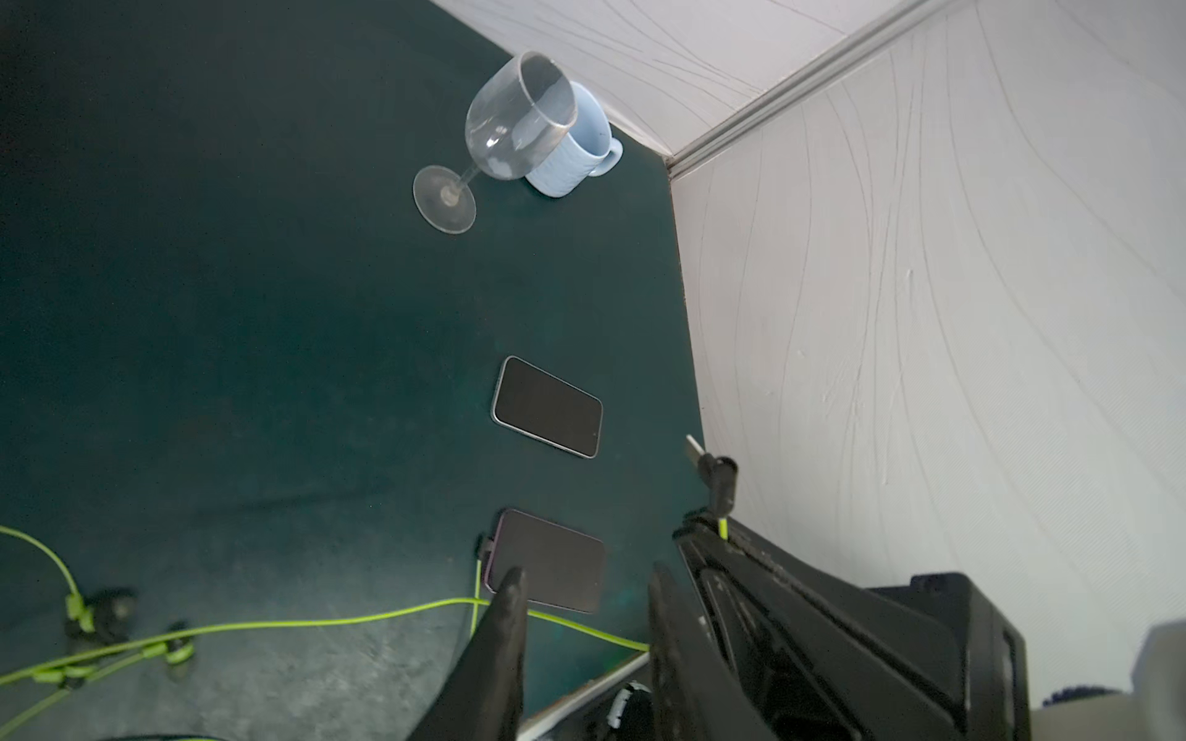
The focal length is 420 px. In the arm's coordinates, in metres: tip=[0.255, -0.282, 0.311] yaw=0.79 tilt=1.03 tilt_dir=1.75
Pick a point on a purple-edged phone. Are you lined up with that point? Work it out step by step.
Purple-edged phone: pixel (558, 554)
Where the gripper would land if lowered vertically: (302, 531)
Gap right in the image ≈ 0.238 m
Gap up in the image ≈ -0.032 m
Image right, in the arm's axes = (cos(yaw), sin(yaw)) = (cos(0.79), sin(0.79)) = (0.704, 0.710)
Image up, in the arm's axes = (-sin(yaw), cos(yaw)) = (-0.710, 0.704)
Move = gap right · image right + gap up · image up = 0.238 · (0.704, 0.710) + (-0.032) · (-0.710, 0.704) = (0.190, 0.146) m
New position = tip + move = (0.255, -0.282) + (0.190, 0.146) = (0.445, -0.136) m
Distance to move = √(0.190² + 0.146²) = 0.240 m
Lined up (within 0.02 m)? 0.240 ≥ 0.02, so no
